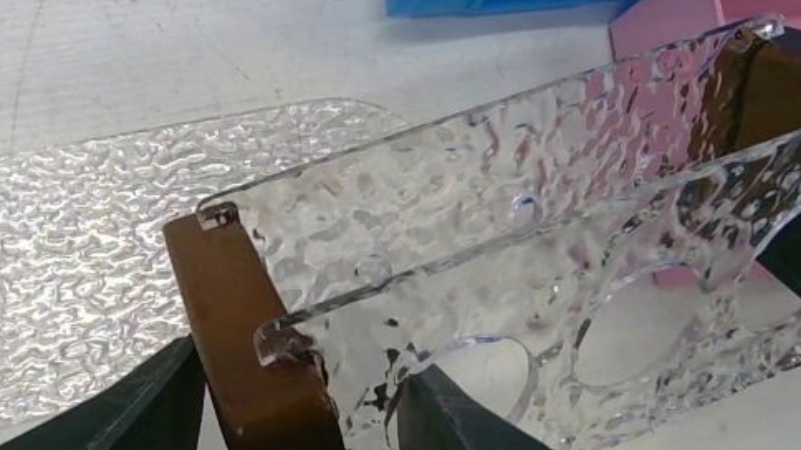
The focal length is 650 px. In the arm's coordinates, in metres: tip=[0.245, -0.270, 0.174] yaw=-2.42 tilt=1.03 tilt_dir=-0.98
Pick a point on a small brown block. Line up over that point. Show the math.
Small brown block: at (275, 409)
Spot straight below the gripper: (299, 358)
Gap right in the image ≈ -0.011 m
Gap up in the image ≈ -0.009 m
Image right, in the arm's axes = (cos(yaw), sin(yaw)) = (cos(-2.42), sin(-2.42)) = (-0.751, -0.661)
Image up, in the arm's axes = (-sin(yaw), cos(yaw)) = (0.661, -0.751)
Move = gap right × image right + gap up × image up = -0.011 × (-0.751, -0.661) + (-0.009) × (0.661, -0.751) = (0.002, 0.014) m
Target = tip + move = (0.245, -0.270) + (0.002, 0.014) = (0.247, -0.256) m
Distance to move = √(0.002² + 0.014²) = 0.014 m
Lined up before moving (within 0.02 m)? 0.014 < 0.02, so yes
